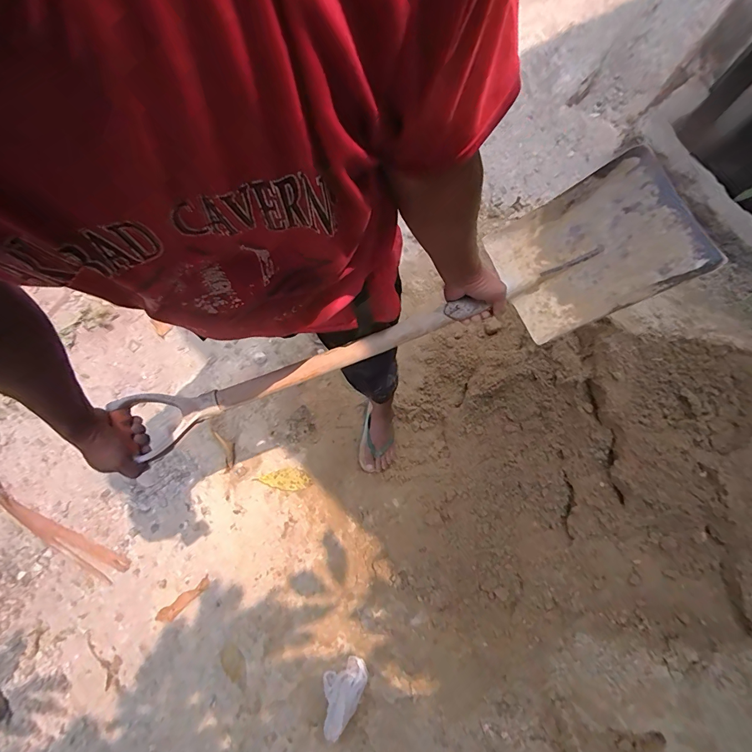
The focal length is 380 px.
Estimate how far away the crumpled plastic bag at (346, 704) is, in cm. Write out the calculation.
Opposite edges: (356, 656), (328, 741)
True span: about 26.4 cm
Apparent span = sqrt((356 - 328)^2 + (741 - 656)^2) = 89 px
Depth = focal length * true span / apparent span = 380 * 26.4 / 89 = 112.7 cm
